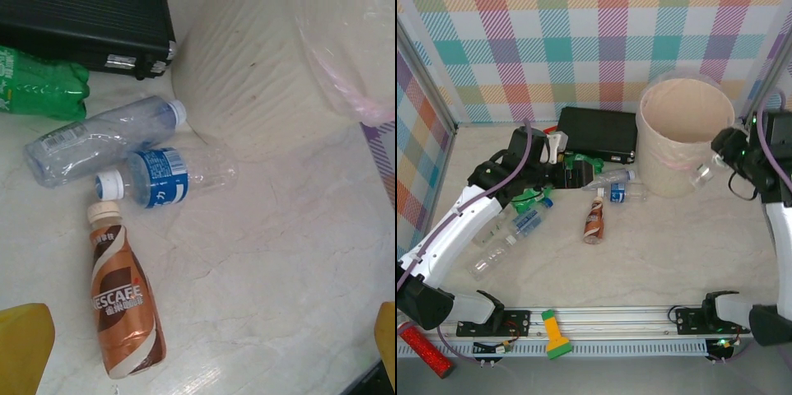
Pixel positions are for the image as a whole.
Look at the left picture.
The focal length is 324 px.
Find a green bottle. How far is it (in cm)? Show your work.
Location: (27, 78)
Endpoints: (13, 113), (22, 53)
Span in pixels = √((22 - 13)² + (113 - 53)²) = 61 px
Actual span ≈ 5.6 cm
Distance from the camera = focal length · actual span / span in pixels = 324 · 5.6 / 61 = 29.7 cm
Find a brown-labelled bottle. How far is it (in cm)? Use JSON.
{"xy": [121, 308], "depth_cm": 28.7}
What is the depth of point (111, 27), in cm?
34.3
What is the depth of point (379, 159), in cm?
72.4
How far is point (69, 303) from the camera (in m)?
0.317
